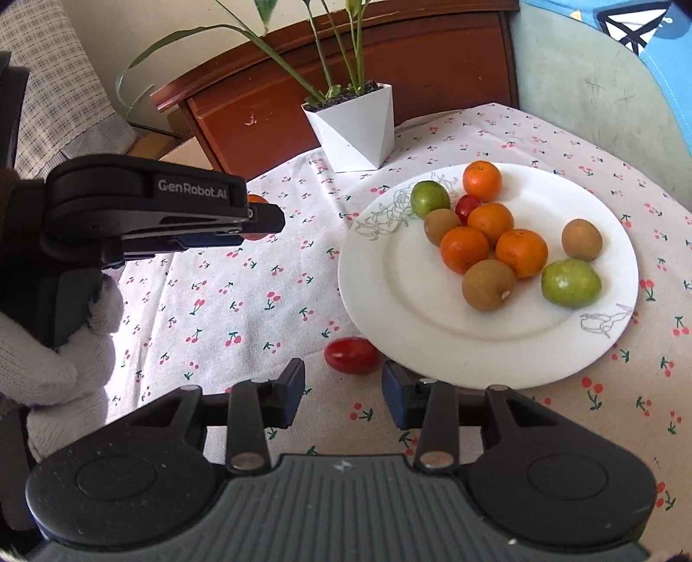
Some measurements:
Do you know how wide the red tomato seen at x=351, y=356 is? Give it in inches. Approx. 0.8 inches.
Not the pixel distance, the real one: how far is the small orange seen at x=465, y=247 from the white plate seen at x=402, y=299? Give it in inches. Approx. 2.0 inches.
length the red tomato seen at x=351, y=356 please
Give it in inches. Approx. 1.1 inches.
